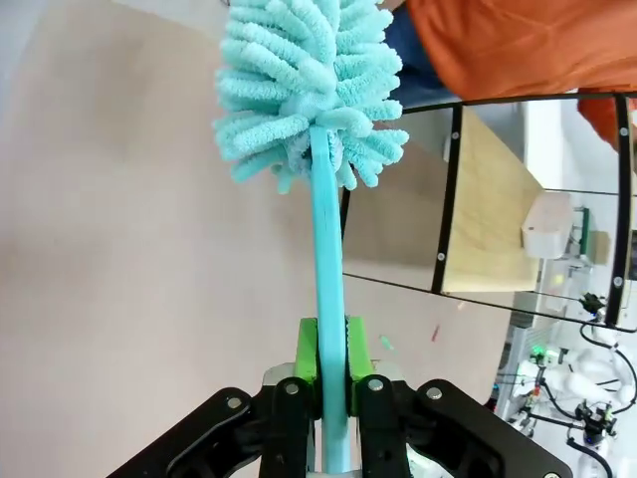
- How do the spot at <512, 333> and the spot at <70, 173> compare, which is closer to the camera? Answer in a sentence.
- Of the spot at <512, 333> and the spot at <70, 173>, nearest the camera position is the spot at <70, 173>.
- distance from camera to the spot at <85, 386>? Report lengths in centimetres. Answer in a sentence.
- The camera is separated from the spot at <85, 386> by 26.9 centimetres.
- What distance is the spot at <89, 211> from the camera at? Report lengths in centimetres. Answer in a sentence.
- In camera coordinates, the spot at <89, 211> has a depth of 26.7 centimetres.
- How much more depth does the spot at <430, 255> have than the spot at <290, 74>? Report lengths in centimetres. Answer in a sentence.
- Taking the spot at <290, 74> as the reference, the spot at <430, 255> is farther away by 49.7 centimetres.
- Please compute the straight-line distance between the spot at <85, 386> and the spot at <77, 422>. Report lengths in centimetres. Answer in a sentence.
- The Euclidean distance from the spot at <85, 386> to the spot at <77, 422> measures 4.2 centimetres.
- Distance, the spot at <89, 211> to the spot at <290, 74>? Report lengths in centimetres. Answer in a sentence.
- A straight line from the spot at <89, 211> to the spot at <290, 74> would be 23.5 centimetres long.
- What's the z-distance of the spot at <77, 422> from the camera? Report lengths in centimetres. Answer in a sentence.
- The z-distance from the camera to the spot at <77, 422> is 26.2 centimetres.
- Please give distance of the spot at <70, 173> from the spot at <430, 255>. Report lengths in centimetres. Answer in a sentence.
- The segment joining the spot at <70, 173> and the spot at <430, 255> has a length of 56.2 centimetres.
